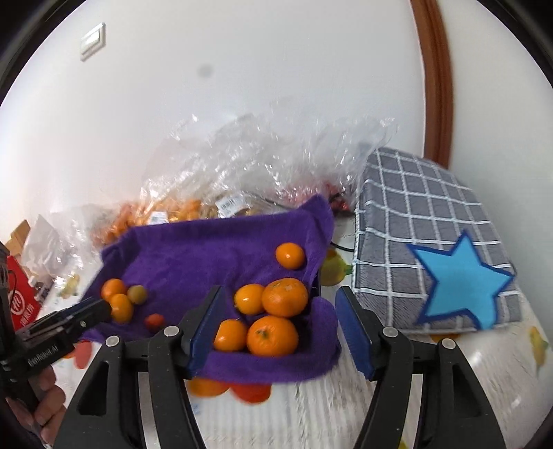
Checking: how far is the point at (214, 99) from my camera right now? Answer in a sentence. Looking through the camera, the point at (214, 99) is about 356 mm away.
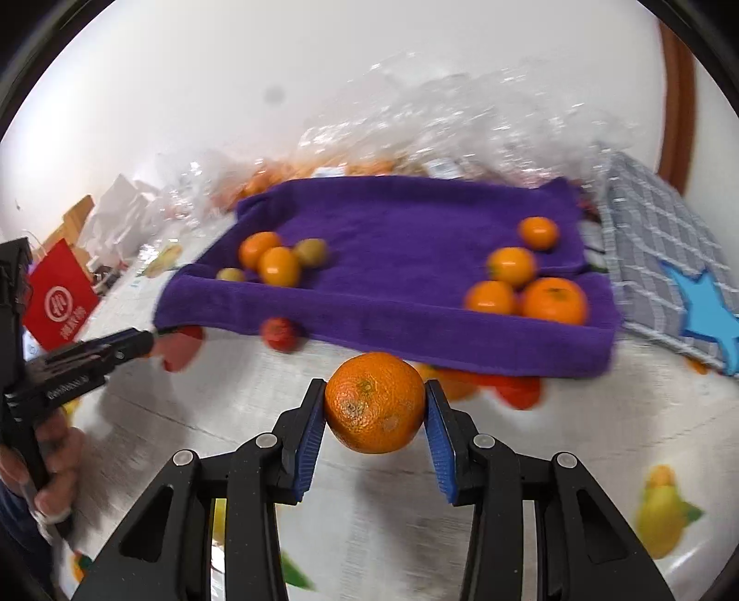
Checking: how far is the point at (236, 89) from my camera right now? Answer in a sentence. Looking through the camera, the point at (236, 89) is about 349 mm away.
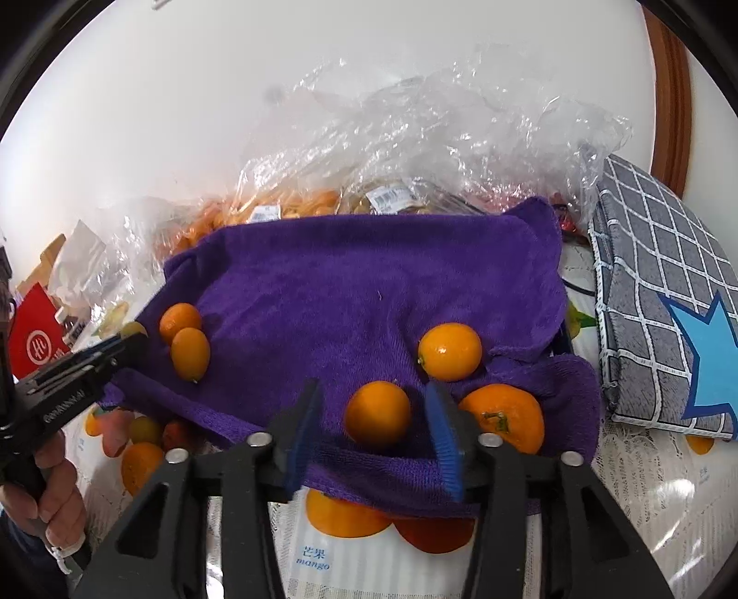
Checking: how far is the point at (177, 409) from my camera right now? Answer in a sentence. Looking through the camera, the point at (177, 409) is about 127 mm away.
